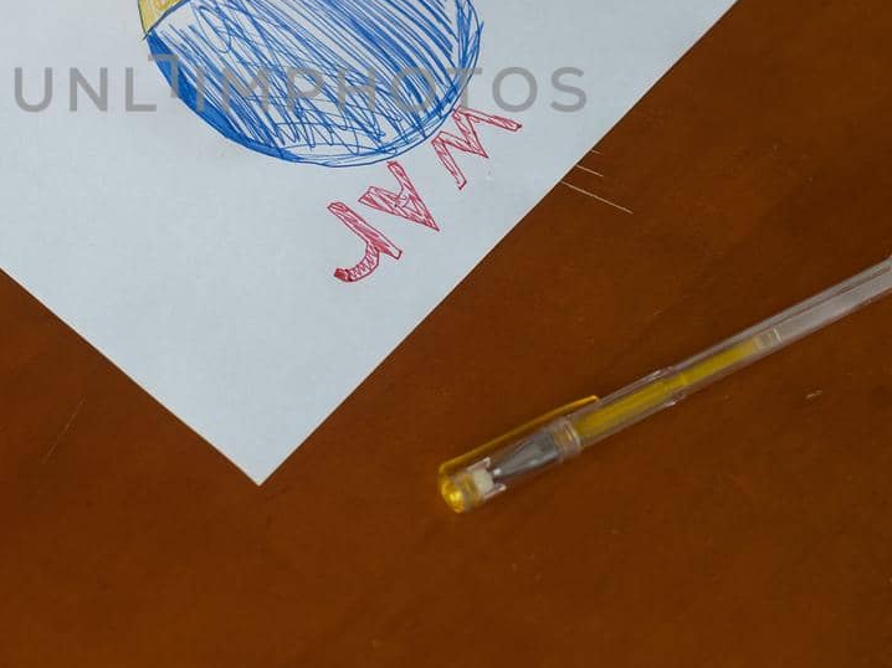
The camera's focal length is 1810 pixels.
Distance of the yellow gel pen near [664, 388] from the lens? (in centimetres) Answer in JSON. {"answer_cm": 47.7}
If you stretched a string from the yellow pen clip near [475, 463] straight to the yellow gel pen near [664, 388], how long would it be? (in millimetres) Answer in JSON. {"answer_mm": 55}
